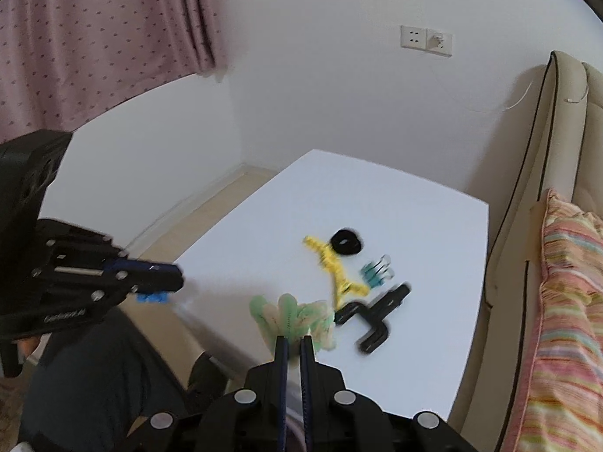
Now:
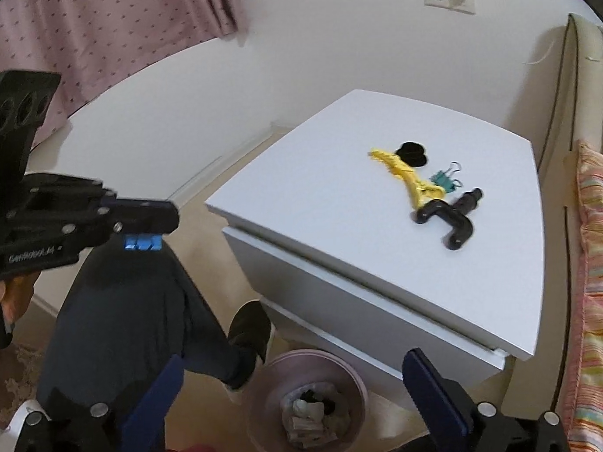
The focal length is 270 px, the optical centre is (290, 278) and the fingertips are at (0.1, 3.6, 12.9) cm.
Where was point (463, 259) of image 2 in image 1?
[371, 365]
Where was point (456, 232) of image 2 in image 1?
[371, 335]
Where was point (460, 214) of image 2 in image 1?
[377, 318]
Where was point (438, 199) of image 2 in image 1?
[358, 300]
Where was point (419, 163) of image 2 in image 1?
[354, 250]
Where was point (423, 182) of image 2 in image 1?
[348, 279]
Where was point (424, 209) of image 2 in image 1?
[341, 312]
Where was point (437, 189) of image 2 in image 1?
[361, 287]
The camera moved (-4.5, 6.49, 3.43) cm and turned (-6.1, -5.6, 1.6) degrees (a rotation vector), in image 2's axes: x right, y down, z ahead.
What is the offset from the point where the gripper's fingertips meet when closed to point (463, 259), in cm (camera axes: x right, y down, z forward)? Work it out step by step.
Same point in image 1: (371, 365)
Lens distortion: too large to triangulate
Estimated depth ≈ 18.9 cm
Right of the camera ≈ 14.1 cm
Down from the camera ≈ -1.6 cm
From the fingertips = (right, down, depth) − fingertips = (14.1, -1.6, 18.9) − (0.1, 3.6, 12.9) = (14.0, -5.2, 6.0) cm
Between the fingers? no
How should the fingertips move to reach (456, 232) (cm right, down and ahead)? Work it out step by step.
Same point in image 1: (371, 335)
Lens distortion: too large to triangulate
Estimated depth ≈ 19.2 cm
Right of the camera ≈ 13.7 cm
Down from the camera ≈ -3.8 cm
From the fingertips = (right, down, depth) − fingertips = (13.7, -3.8, 19.2) − (0.1, 3.6, 12.9) = (13.6, -7.4, 6.3) cm
Between the fingers? no
